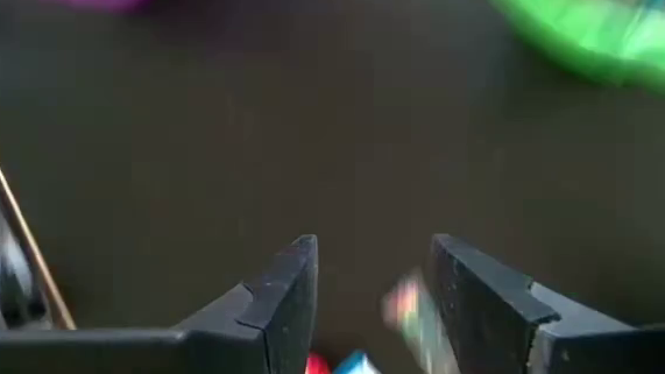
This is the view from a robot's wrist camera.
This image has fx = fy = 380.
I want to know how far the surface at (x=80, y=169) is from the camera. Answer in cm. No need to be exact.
around 41 cm

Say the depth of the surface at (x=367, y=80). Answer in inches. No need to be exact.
around 11 in

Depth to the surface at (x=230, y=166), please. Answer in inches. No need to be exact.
around 13 in

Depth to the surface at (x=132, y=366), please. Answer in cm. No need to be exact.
around 4 cm

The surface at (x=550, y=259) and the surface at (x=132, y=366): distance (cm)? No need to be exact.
around 27 cm

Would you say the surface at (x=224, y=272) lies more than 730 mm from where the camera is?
no

